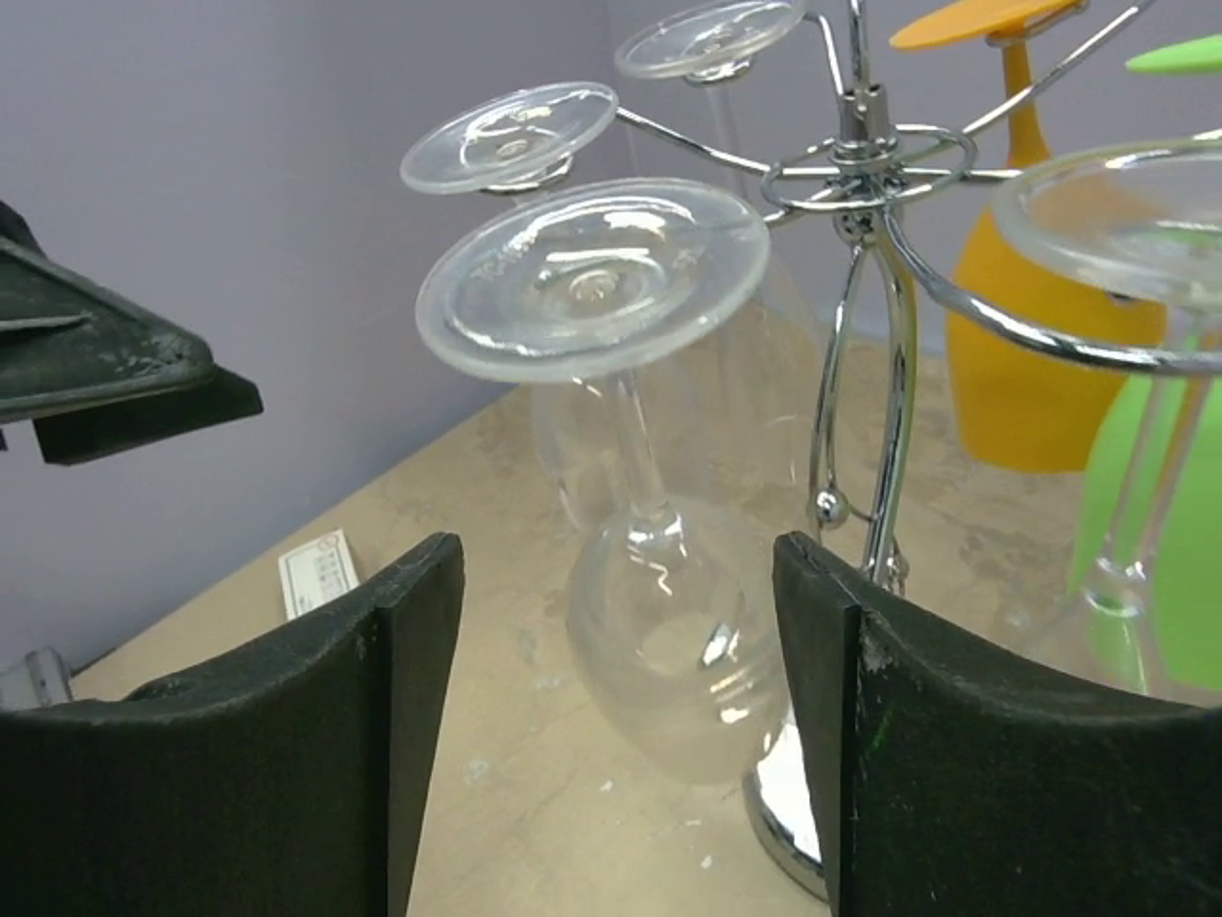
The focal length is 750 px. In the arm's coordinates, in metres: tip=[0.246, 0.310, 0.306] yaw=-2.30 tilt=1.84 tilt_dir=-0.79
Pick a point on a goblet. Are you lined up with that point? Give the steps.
Goblet: at (592, 281)
Where the gripper would land if lowered straight down: (618, 548)
Offset right in the image ≈ 0.004 m
Offset up in the image ≈ 0.028 m
Image right, in the arm's axes = (cos(yaw), sin(yaw)) = (cos(-2.30), sin(-2.30)) = (-0.666, -0.746)
Image up, in the arm's axes = (-sin(yaw), cos(yaw)) = (0.746, -0.666)
Move = offset right × image right + offset up × image up = 0.004 × (-0.666, -0.746) + 0.028 × (0.746, -0.666) = (0.018, -0.022) m
Target = tip + move = (0.246, 0.310) + (0.018, -0.022) = (0.264, 0.288) m
Length of the move = √(0.018² + (-0.022)²) = 0.028 m
Lined up (within 0.02 m)? 0.028 ≥ 0.02, so no
